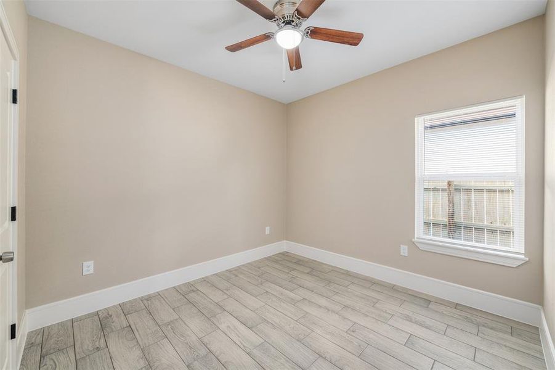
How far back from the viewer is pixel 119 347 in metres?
1.85

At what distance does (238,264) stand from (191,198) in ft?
4.07

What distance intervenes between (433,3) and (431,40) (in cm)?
57

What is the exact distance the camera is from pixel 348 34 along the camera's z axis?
187 cm

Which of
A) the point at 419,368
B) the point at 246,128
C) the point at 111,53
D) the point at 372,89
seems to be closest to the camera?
the point at 419,368

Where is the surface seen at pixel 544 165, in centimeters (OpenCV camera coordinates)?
(223, -16, 199)

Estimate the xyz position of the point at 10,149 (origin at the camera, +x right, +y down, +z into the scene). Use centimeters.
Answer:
(-178, -24, 159)

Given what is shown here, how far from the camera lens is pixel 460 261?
2.46 meters

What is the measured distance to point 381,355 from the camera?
1.76 m

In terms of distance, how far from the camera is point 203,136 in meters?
3.21

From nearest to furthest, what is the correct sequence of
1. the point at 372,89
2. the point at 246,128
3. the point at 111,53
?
the point at 111,53 → the point at 372,89 → the point at 246,128

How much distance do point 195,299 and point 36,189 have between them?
178 cm

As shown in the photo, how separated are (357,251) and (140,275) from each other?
2708 millimetres

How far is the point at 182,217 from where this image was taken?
301 centimetres

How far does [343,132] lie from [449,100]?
51.0 inches

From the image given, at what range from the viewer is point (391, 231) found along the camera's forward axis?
297 cm

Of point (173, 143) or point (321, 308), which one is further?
point (173, 143)

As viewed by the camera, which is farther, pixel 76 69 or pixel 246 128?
pixel 246 128

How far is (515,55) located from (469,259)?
77.2 inches

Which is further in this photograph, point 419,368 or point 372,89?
point 372,89

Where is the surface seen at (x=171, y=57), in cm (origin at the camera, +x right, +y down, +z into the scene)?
(-121, -146, 273)

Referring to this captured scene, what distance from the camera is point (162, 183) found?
2824 mm

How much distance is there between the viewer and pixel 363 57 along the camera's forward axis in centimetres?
272
